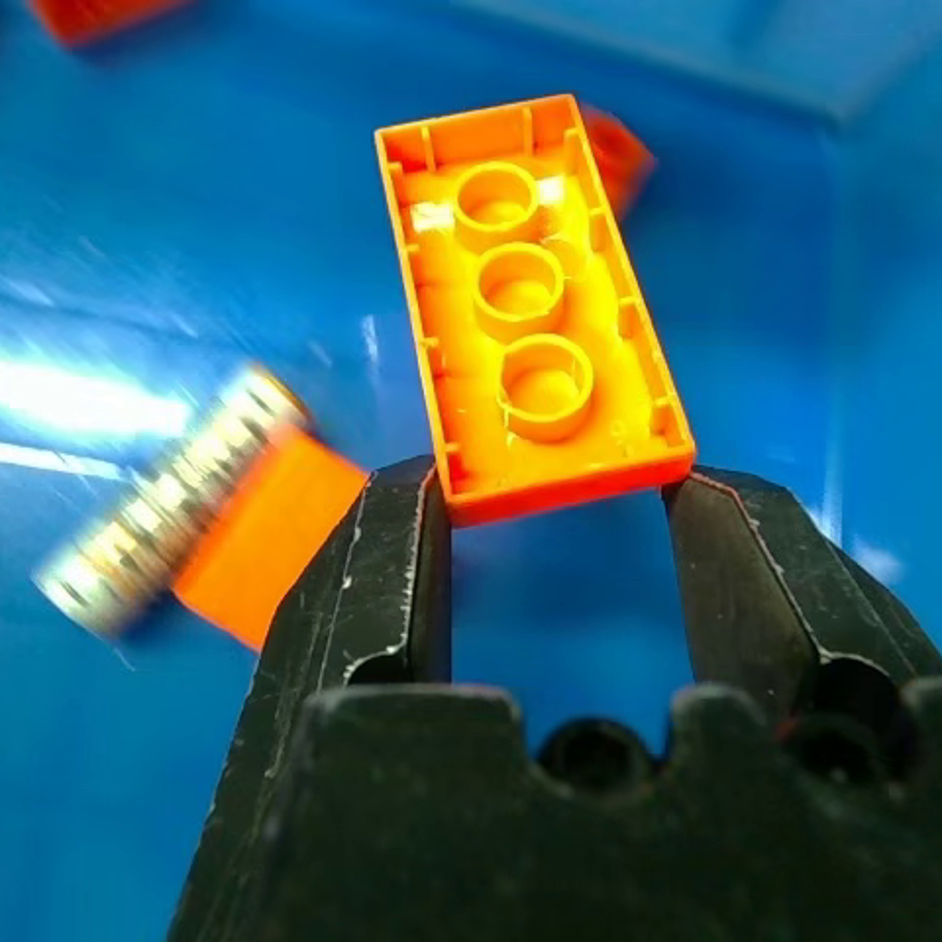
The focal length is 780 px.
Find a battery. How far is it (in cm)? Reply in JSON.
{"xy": [112, 570], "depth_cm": 11.1}
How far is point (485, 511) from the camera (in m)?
0.101
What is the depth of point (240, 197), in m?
0.140
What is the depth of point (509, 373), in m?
0.105
